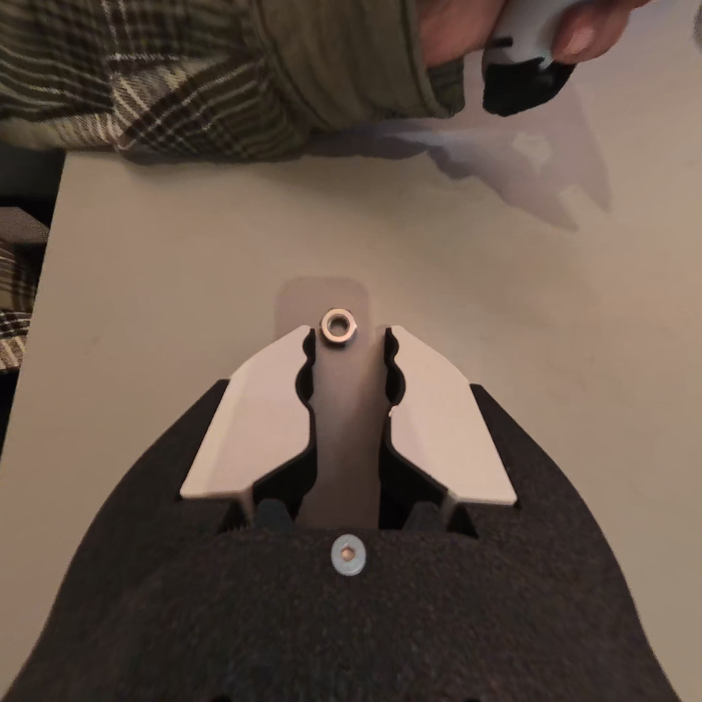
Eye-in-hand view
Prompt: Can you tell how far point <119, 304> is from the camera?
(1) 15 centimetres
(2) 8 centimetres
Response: 1

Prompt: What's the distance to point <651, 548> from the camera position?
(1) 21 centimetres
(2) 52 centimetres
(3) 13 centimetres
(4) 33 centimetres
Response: 3

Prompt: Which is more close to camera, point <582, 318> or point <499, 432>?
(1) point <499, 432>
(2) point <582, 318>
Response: 1

